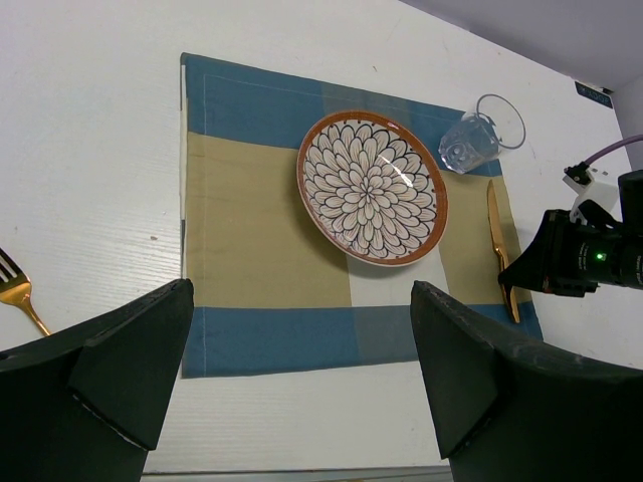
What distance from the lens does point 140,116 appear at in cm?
42.5

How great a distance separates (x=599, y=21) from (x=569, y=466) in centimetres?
92.8

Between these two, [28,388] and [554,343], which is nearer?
[28,388]

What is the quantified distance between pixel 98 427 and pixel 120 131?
0.395 m

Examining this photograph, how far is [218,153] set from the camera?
0.445 meters

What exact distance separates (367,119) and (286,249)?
0.676 feet

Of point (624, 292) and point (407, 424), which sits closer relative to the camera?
point (407, 424)

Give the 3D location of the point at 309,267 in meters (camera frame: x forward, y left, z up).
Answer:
(0.441, 0.004, -0.025)

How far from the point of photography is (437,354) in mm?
116

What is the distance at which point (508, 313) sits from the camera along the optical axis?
53.2cm

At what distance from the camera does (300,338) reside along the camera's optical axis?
41.2 centimetres

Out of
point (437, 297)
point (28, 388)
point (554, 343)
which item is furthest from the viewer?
point (554, 343)

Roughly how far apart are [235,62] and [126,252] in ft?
0.909

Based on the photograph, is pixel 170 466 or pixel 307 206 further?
pixel 307 206

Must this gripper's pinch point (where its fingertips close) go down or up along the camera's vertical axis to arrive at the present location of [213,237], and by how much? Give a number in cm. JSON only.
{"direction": "up", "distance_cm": 2.4}

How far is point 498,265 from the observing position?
21.73 inches

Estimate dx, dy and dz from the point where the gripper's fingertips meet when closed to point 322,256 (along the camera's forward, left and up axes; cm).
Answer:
(30.1, -1.5, 0.3)

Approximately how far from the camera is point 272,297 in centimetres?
41.5

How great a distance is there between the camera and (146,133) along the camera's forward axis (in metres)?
0.421

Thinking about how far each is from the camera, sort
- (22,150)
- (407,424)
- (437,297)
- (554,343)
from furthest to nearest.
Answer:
1. (554,343)
2. (407,424)
3. (22,150)
4. (437,297)

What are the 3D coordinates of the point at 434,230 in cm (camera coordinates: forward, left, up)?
(49.6, -15.2, 1.8)

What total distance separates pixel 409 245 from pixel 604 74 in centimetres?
71.4

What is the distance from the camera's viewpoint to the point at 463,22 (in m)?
0.720

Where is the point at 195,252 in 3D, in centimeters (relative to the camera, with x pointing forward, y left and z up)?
(40.0, 12.0, -0.8)

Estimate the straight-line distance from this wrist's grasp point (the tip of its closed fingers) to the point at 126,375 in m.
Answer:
0.068

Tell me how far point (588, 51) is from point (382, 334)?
29.66 inches

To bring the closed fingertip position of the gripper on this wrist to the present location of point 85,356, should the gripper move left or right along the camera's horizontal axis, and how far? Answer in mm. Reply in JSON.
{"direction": "left", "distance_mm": 42}
